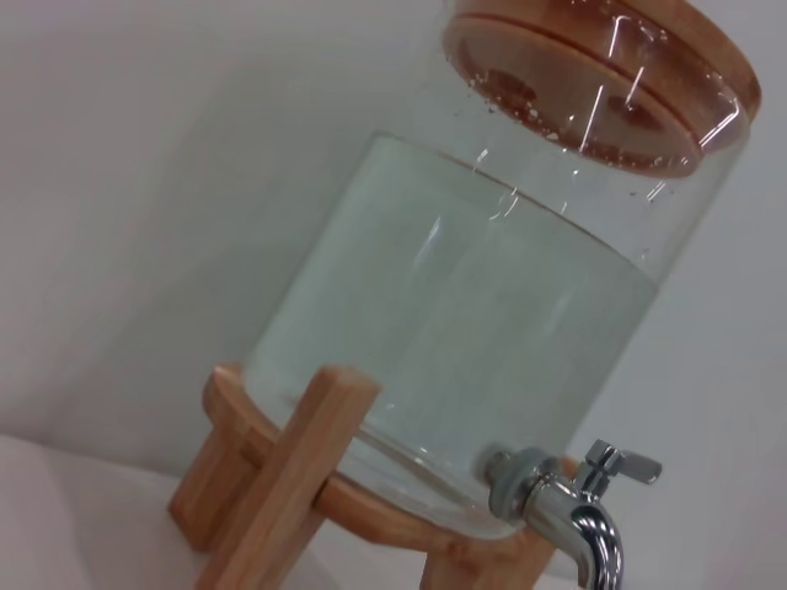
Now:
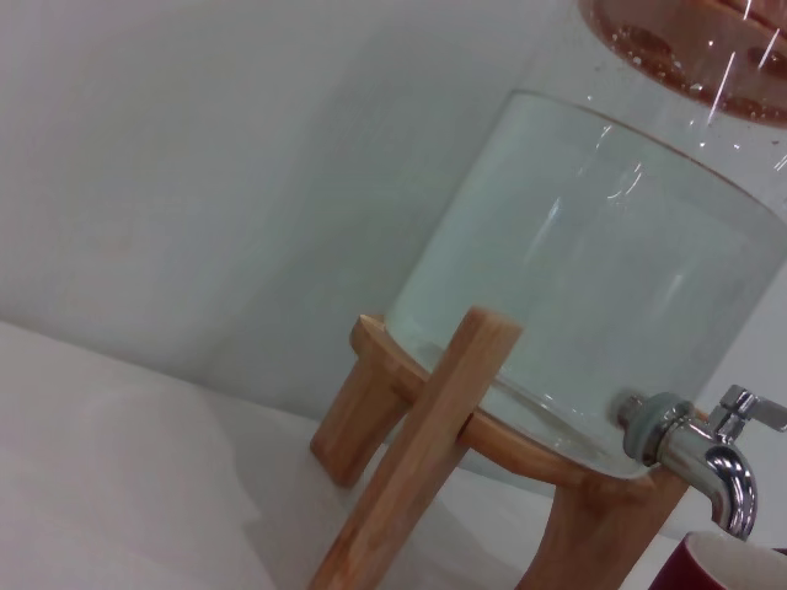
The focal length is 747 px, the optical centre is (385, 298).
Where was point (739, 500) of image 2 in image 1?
[604, 561]
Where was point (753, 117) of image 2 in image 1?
[611, 165]
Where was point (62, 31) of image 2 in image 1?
out of view
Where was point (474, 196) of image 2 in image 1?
[335, 240]
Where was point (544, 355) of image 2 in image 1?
[407, 411]
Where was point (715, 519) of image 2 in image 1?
[581, 584]
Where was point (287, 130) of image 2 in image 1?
[142, 164]
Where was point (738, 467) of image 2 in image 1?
[602, 526]
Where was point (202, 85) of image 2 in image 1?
[43, 113]
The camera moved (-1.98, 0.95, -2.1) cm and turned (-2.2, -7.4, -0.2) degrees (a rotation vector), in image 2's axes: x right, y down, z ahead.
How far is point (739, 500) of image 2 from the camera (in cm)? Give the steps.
Match in image 1: (604, 561)
Lens distortion: small
With the camera's turn undone = (604, 561) rotated by (2.2, 7.4, 0.2) degrees = (709, 542)
Parallax in y = 542 - 500 = 42 px
Pixels from centre = 542 - 298 = 244 px
Depth = (focal length * move down - pixels from centre * move ahead) / parallax = (747 * 0.95 - 244 * (-2.1)) / 42 = (709.65 - (-512.4)) / 42 = 1222.05 / 42 = 29.1 cm
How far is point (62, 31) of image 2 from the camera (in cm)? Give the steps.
Match in image 1: out of view, so can't triangulate
Estimated depth ~ 37.3 cm
